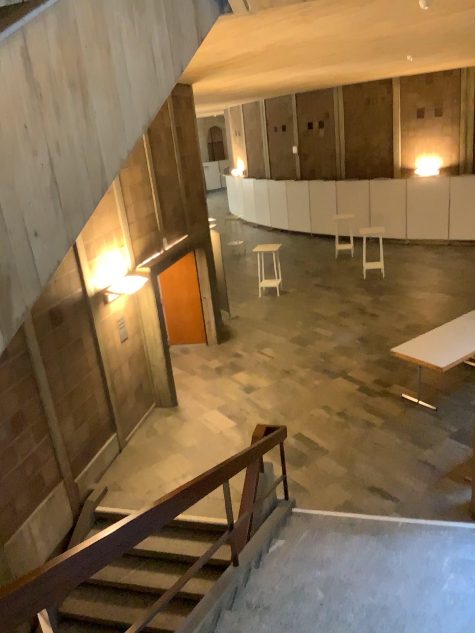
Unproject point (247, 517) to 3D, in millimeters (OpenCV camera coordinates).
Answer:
(86, 1618, 4125)

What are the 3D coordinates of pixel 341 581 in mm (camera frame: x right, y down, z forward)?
(737, 1906, 3709)

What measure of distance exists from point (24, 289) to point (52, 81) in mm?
833

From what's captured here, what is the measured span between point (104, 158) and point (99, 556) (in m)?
1.68

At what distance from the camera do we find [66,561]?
1792 millimetres

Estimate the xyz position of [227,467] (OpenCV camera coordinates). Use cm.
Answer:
(-5, 96, 320)

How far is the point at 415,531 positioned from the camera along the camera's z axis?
4375 millimetres

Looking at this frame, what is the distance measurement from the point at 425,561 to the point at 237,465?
5.97 ft

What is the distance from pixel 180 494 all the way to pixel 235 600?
1.16 m

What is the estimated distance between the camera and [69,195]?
2.15m

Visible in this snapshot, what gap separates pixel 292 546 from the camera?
4.26m

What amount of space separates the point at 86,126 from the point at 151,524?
1.78m

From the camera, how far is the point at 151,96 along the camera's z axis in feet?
9.50

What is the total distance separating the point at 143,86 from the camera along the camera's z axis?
9.24 feet

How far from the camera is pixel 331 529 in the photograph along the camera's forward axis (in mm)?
4543

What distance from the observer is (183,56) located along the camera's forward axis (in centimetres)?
345

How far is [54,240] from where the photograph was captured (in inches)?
81.4
